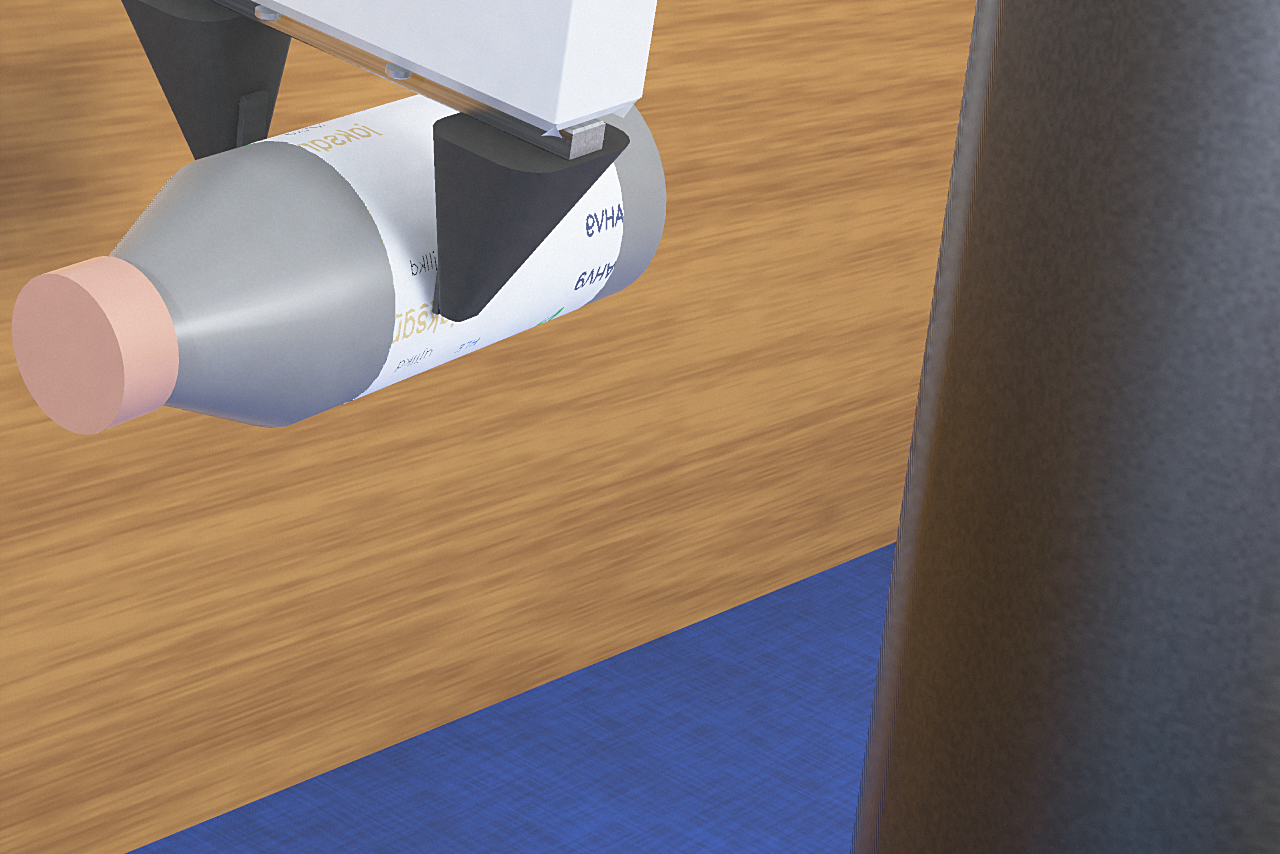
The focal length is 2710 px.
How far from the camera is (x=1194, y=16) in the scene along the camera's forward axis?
0.197 meters

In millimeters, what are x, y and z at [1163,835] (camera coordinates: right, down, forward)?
(40, 31, 205)

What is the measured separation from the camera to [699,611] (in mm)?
1005

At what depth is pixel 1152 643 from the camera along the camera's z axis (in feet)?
0.670

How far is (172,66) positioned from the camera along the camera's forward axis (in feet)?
1.750

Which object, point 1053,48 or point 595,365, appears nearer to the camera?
point 1053,48

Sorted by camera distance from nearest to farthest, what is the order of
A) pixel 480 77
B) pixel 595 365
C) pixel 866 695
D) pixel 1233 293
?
pixel 1233 293, pixel 480 77, pixel 595 365, pixel 866 695

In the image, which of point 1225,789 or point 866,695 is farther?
point 866,695

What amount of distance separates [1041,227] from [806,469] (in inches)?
32.45

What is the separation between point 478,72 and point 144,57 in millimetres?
222

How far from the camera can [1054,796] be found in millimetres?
211

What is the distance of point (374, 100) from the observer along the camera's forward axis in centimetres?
75.9

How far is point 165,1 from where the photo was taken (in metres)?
0.530

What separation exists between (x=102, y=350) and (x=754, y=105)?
467 mm

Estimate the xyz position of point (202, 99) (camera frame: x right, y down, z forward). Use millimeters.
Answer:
(-86, -65, 534)

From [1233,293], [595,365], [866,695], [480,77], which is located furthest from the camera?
[866,695]

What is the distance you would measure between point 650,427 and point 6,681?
0.282m

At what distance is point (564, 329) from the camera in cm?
87.2

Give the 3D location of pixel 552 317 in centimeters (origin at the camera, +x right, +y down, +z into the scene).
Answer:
(-1.8, -2.3, 57.0)

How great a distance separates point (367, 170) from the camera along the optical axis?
51.6 centimetres

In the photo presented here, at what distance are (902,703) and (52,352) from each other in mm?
292
